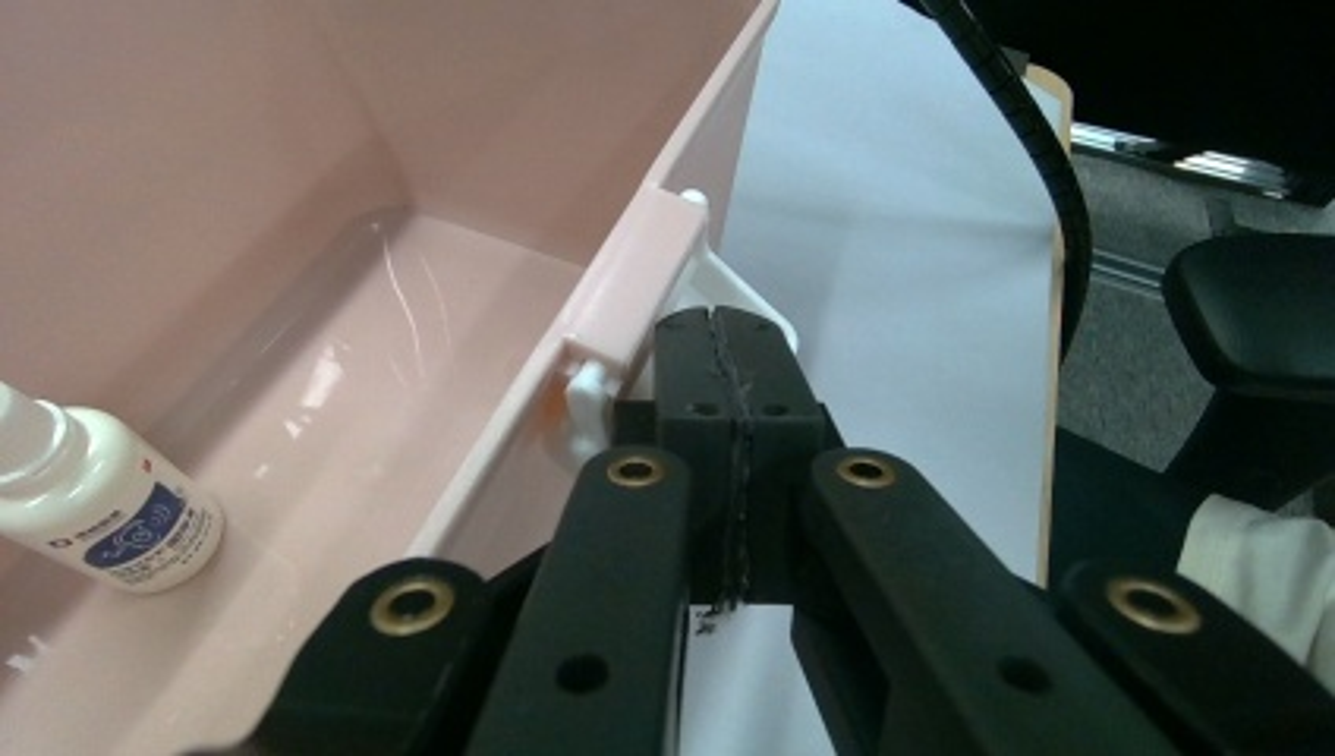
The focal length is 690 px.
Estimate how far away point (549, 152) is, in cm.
22.6
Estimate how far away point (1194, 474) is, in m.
0.432
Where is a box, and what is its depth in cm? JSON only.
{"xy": [473, 297], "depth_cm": 25.4}
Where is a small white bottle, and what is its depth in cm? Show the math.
Position in the image: (108, 511)
Edges: (66, 566), (126, 427)
Span in pixels = √((126 − 66)² + (566 − 427)²) = 151 px
True span ≈ 3.5 cm
Depth = focal length × true span ÷ span in pixels = 690 × 3.5 ÷ 151 = 16.0 cm
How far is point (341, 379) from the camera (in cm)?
22.9
